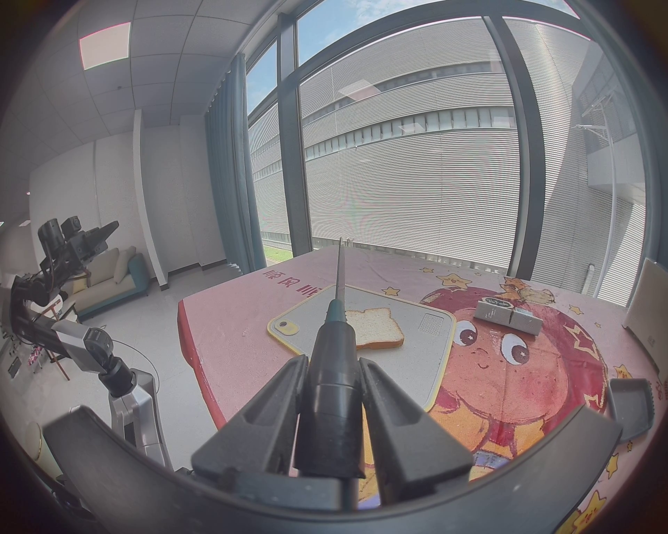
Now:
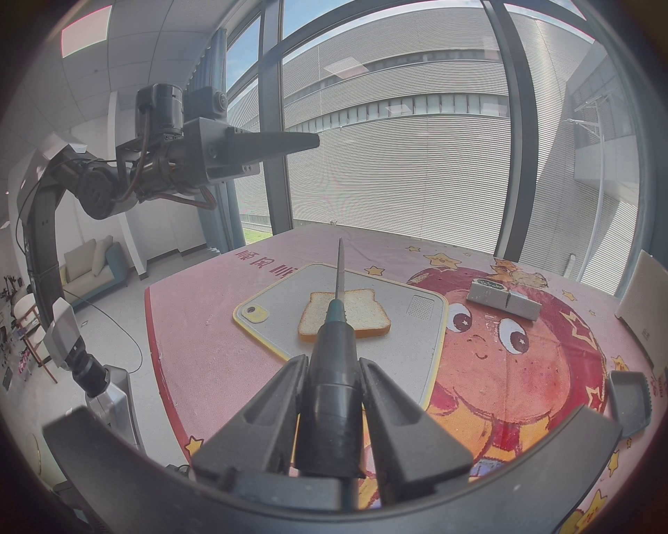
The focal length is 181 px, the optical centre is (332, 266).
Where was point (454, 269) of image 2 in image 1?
[464, 289]
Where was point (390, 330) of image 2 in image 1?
[404, 343]
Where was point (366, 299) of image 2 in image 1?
[383, 316]
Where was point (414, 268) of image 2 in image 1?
[427, 289]
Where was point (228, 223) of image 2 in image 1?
[249, 241]
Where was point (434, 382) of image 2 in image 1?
[439, 386]
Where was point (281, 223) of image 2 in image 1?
[301, 240]
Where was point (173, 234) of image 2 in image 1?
[195, 249]
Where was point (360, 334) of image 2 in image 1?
[377, 346]
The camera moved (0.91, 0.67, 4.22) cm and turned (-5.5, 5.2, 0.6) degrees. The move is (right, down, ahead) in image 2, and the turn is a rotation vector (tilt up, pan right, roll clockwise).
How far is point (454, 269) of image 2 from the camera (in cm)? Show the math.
In image 1: (464, 289)
Lens distortion: too large to triangulate
Estimated depth ≈ 31.8 cm
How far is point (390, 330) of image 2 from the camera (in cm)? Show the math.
In image 1: (404, 343)
Lens distortion: too large to triangulate
Estimated depth ≈ 19.5 cm
